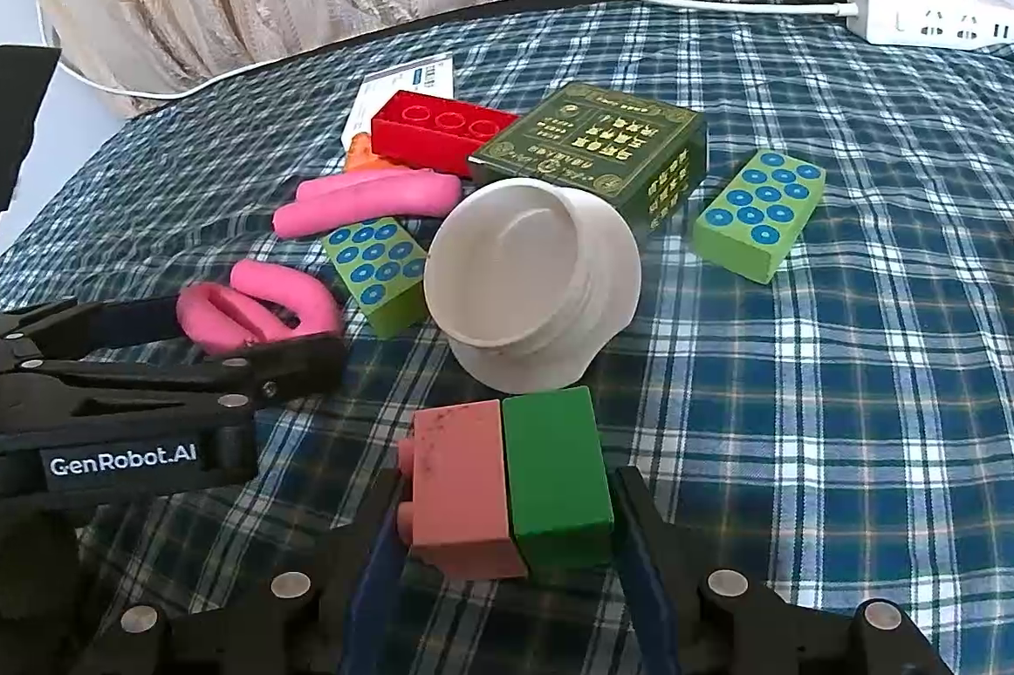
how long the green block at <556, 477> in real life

3.7 cm.

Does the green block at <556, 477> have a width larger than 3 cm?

No.

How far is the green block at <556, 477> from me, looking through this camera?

10.2 cm.

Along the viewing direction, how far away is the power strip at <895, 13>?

25.6 cm.

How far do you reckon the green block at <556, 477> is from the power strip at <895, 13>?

40.0 cm.

